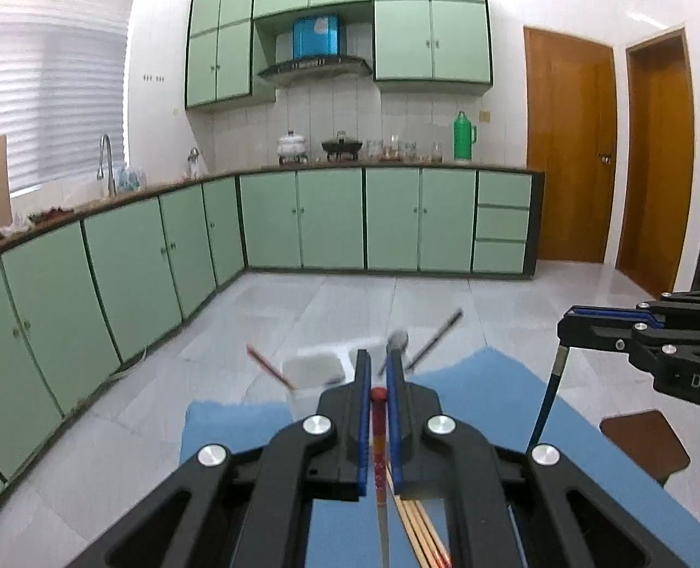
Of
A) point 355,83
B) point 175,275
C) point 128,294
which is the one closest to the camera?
point 128,294

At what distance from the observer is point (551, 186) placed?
232.1cm

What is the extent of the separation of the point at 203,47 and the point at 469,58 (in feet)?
6.579

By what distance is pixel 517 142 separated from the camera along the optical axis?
224.9 cm

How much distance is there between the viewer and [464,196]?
1988 mm

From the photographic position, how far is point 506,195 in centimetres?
191.9

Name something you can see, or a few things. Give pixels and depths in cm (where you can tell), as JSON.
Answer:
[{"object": "red chopstick", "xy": [379, 446]}, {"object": "blue mat", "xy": [245, 430], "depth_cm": 42.1}, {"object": "brown stool", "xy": [644, 441], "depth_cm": 52.8}]

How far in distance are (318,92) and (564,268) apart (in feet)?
8.069

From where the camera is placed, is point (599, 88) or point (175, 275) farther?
point (599, 88)

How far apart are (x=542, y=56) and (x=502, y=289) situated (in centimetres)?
194.5

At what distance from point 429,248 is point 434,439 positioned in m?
2.178

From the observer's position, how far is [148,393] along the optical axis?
1.192 metres

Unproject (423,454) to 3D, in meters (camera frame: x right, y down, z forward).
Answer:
(0.016, 0.040, 0.070)

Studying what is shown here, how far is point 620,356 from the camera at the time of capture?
3.963 feet

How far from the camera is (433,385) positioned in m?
0.497

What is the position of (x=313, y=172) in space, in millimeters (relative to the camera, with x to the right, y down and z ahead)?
(-252, -738, 2140)

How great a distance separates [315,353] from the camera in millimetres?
390

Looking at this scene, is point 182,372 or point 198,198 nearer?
point 182,372
